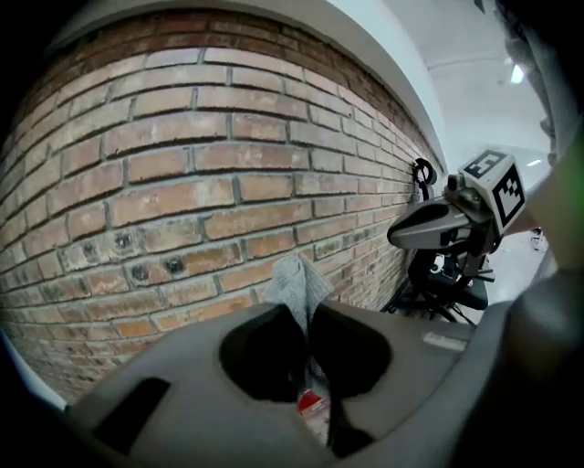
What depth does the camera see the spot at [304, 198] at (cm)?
31.9 cm

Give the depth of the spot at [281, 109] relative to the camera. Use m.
0.239 m

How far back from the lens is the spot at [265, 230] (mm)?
284 mm

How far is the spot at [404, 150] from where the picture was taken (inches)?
23.3 in

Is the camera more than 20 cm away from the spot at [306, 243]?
yes

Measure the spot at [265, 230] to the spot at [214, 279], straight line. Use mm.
144 mm

